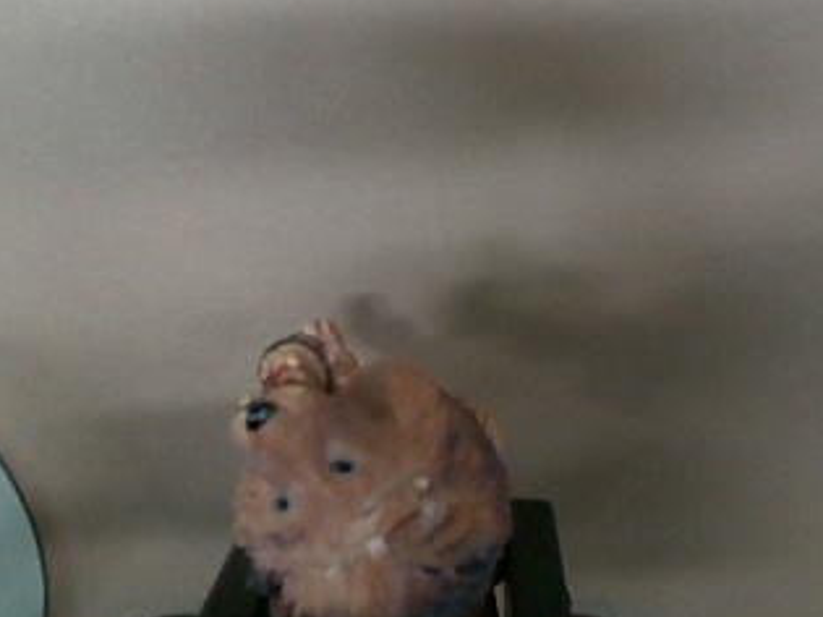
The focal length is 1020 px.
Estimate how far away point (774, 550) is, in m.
0.203
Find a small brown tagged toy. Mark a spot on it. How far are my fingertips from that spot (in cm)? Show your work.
Where the fingertips would meet: at (399, 561), depth ≈ 16.4 cm
Small brown tagged toy: at (369, 500), depth ≈ 12.1 cm
Forward = object depth - fingertip depth = 12.1 - 16.4 = -4.3 cm
Right of the fingertips ≈ -0.1 cm
Down from the fingertips ≈ -2.4 cm
Total distance = sqrt(forward^2 + right^2 + down^2) = sqrt((-4.3)^2 + (-0.1)^2 + (-2.4)^2) = 4.9 cm
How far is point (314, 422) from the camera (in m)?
0.124
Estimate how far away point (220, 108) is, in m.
0.187
